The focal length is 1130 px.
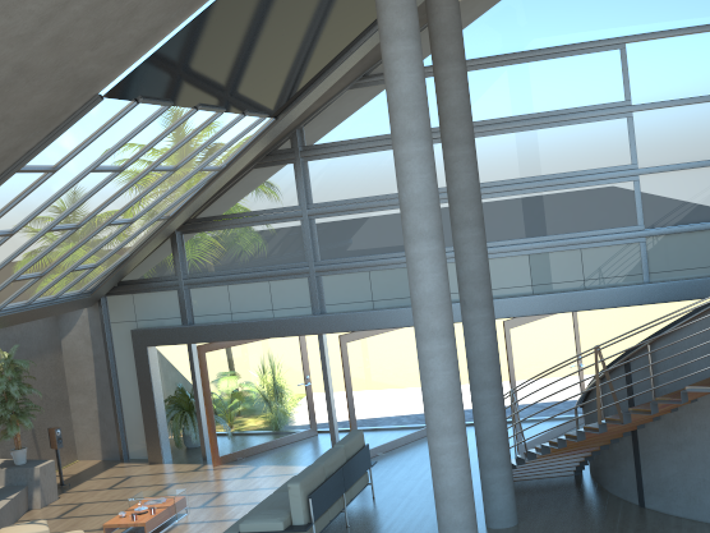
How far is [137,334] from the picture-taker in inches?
740

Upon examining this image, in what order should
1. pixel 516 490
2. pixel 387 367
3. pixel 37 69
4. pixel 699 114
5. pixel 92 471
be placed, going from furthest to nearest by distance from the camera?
pixel 92 471
pixel 387 367
pixel 699 114
pixel 516 490
pixel 37 69

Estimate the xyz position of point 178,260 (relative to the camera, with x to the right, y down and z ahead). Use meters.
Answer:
(-2.88, -0.10, 18.53)

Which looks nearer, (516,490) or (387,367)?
(516,490)

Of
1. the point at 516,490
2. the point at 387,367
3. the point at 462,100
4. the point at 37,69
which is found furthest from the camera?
the point at 387,367

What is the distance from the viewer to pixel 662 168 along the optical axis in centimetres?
1602

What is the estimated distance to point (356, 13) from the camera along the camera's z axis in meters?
13.9

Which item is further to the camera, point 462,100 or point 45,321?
point 45,321

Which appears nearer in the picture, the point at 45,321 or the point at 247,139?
the point at 247,139

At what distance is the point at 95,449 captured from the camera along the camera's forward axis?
65.2 feet

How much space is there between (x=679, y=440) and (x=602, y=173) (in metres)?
5.03

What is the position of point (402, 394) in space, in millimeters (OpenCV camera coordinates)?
(767, 2045, 18056)

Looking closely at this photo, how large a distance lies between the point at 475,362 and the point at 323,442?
6.69 m

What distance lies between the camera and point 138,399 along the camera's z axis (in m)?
19.3

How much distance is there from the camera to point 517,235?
16589 millimetres

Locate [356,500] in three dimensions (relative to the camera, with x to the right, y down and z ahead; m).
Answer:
(0.03, 3.10, 14.94)

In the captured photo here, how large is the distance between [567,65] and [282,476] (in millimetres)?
7302

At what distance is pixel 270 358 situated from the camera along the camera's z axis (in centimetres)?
1904

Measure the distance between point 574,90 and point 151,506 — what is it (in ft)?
27.0

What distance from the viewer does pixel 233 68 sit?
42.4ft

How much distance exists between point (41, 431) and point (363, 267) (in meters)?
6.30

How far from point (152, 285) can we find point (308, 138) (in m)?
3.75

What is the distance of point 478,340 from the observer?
12.8 meters
